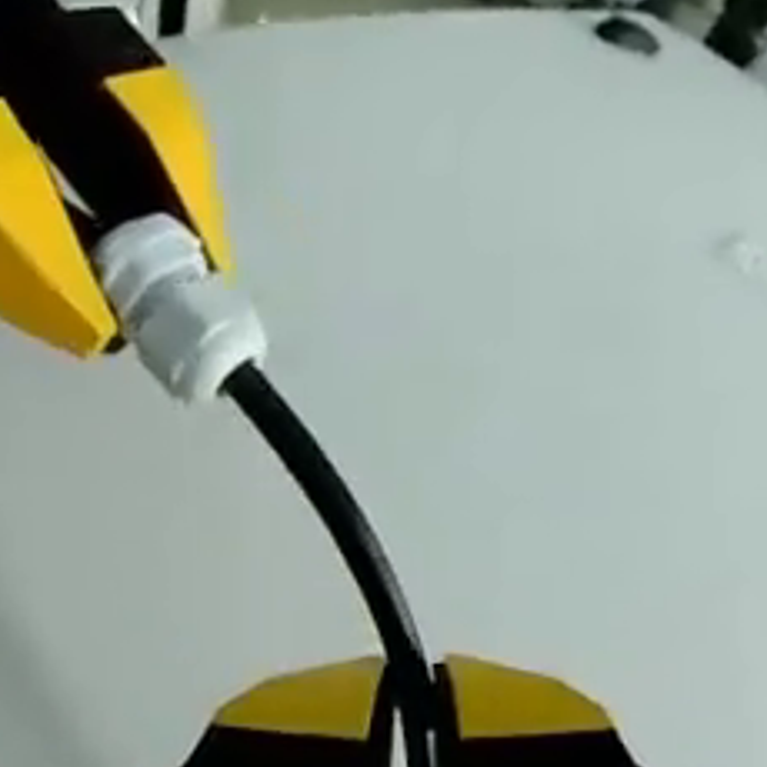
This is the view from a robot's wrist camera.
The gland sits 10.8 cm from the camera.
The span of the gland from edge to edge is 1.8 cm.
